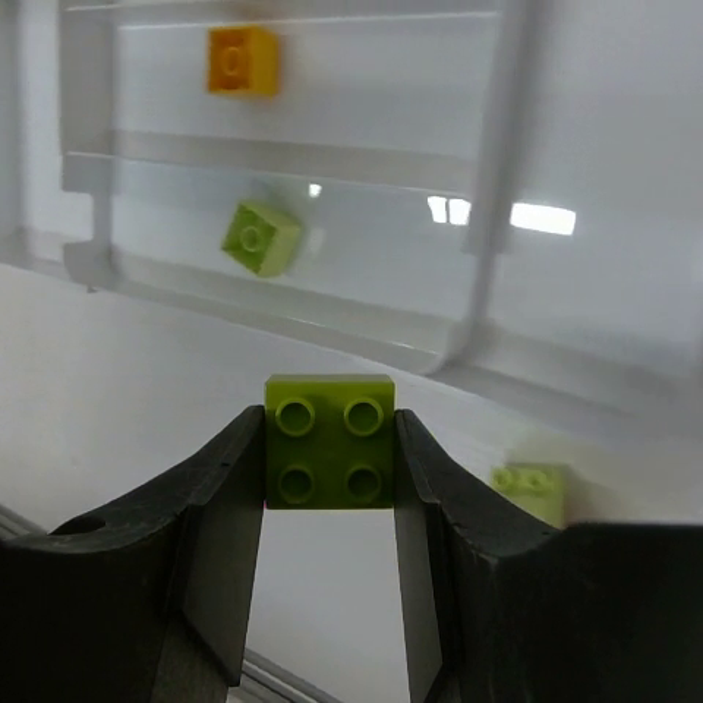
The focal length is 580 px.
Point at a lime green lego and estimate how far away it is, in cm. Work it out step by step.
Pixel: (328, 423)
Opposite edges: (329, 375), (329, 508)
Size in the image = 508 - 375 = 133 px
True size ~ 3.2 cm
Depth = focal length * true size / size in the image = 580 * 3.2 / 133 = 14.0 cm
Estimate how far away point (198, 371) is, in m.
0.378
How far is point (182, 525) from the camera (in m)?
0.076
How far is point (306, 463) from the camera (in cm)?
13.7
